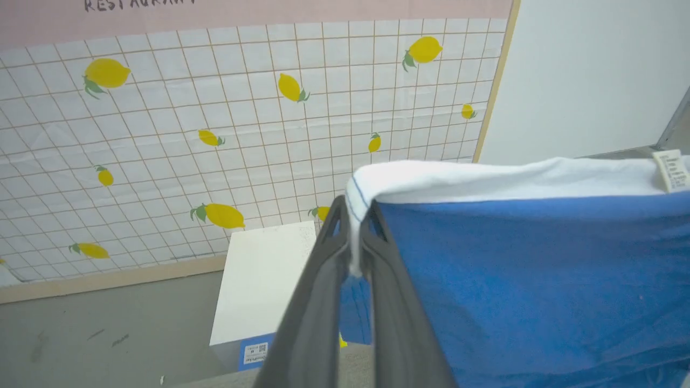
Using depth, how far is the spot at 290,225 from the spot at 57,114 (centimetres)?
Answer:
~50.9 cm
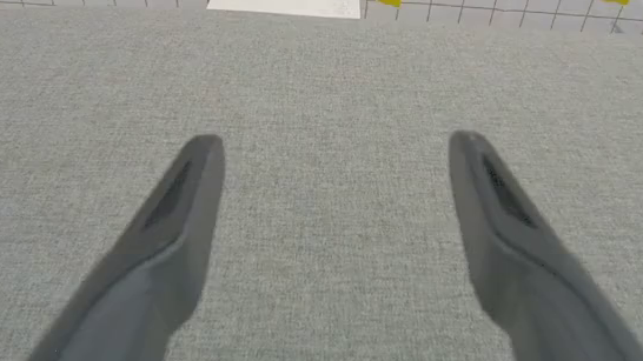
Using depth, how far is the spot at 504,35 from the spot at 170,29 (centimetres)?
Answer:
~20.9 cm
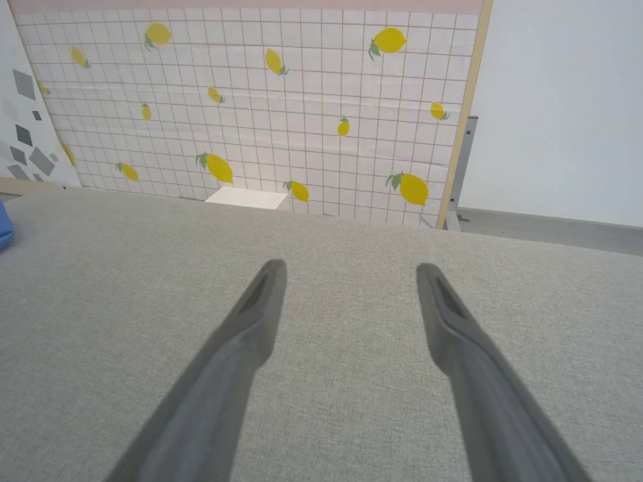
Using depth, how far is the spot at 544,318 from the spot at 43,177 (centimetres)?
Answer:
~157.1 cm
